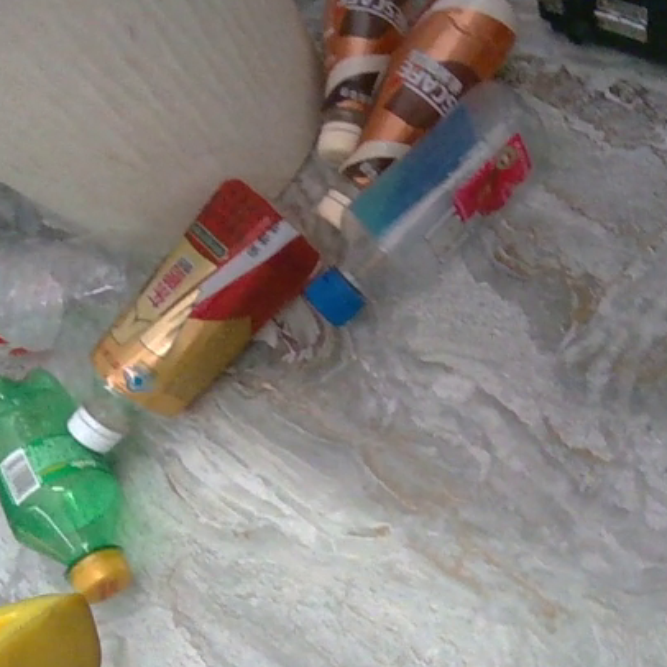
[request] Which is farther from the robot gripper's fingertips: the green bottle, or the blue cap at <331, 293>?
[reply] green bottle
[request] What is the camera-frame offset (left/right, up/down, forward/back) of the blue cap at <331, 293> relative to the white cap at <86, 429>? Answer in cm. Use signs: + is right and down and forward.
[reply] [15, -8, -2]
